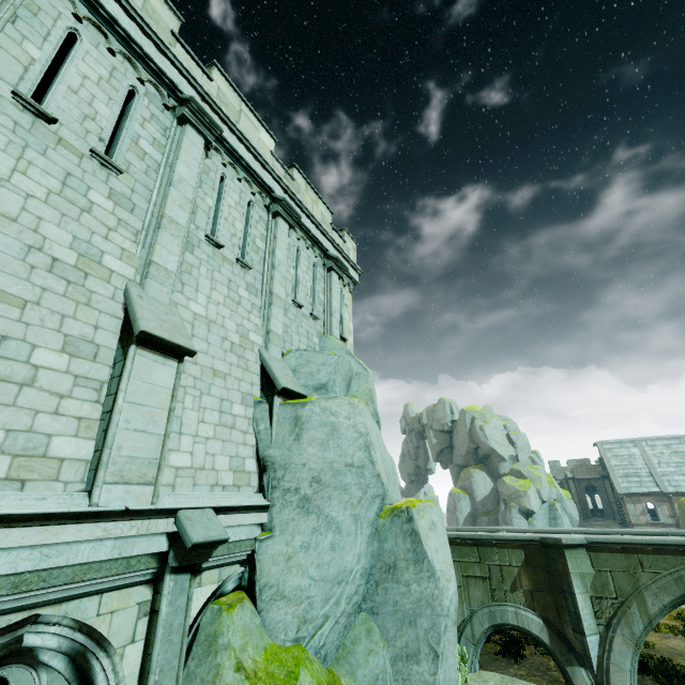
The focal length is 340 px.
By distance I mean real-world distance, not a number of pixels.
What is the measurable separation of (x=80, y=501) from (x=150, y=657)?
230 centimetres

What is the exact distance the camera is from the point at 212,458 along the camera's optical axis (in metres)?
6.12

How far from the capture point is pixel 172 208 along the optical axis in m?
6.75

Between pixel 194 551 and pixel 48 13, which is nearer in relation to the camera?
pixel 194 551

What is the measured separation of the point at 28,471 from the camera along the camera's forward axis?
389cm

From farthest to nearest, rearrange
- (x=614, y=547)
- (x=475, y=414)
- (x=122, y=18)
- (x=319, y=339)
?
(x=475, y=414) → (x=614, y=547) → (x=319, y=339) → (x=122, y=18)

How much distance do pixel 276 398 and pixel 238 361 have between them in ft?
3.84

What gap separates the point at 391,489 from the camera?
8695 millimetres

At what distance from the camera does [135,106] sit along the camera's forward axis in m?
6.82

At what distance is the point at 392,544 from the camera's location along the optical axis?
7109 millimetres

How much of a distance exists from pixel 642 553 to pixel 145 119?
66.0 feet

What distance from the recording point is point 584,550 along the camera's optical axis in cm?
1327

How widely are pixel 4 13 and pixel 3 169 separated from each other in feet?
8.43

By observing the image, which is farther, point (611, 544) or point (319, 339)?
point (611, 544)

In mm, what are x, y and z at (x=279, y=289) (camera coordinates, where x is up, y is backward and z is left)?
(1451, -9383, 1715)

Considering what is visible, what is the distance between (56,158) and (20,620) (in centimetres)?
606

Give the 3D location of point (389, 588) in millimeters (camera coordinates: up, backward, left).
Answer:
(-4847, -6758, -919)

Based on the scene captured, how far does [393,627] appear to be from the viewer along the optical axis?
21.2 ft

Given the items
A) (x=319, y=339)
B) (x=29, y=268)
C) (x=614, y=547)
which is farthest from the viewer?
(x=614, y=547)

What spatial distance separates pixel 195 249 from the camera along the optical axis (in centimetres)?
733

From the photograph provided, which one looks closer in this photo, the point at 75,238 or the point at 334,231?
the point at 75,238

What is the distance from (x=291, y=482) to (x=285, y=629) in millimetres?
2320

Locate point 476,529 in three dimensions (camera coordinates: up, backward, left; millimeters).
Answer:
(-9875, -18109, -7102)
